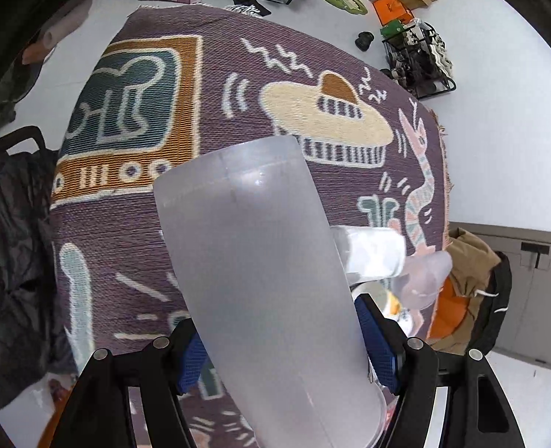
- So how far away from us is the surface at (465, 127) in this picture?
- 43.4 inches
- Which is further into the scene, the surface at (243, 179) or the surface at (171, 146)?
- the surface at (171, 146)
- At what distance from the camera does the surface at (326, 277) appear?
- 3.4 inches
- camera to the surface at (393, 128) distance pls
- 12.6 inches
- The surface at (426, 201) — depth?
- 14.5 inches
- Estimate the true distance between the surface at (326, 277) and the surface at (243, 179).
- 1.9 inches
